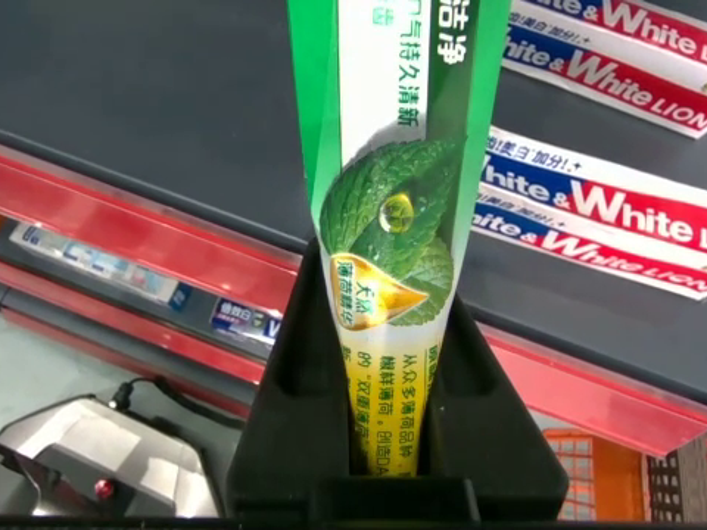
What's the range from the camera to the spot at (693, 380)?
23.8 centimetres
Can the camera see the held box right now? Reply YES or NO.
YES
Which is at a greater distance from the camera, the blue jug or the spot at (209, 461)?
not in this picture
